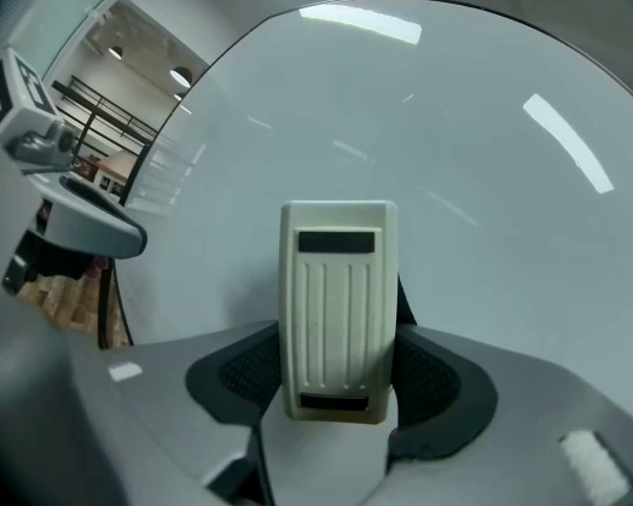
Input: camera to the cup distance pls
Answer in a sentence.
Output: The camera can't see the cup from here.
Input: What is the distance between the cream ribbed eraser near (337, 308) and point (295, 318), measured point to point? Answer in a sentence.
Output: Measured in 3D, the distance from the cream ribbed eraser near (337, 308) to point (295, 318) is 1.9 centimeters.
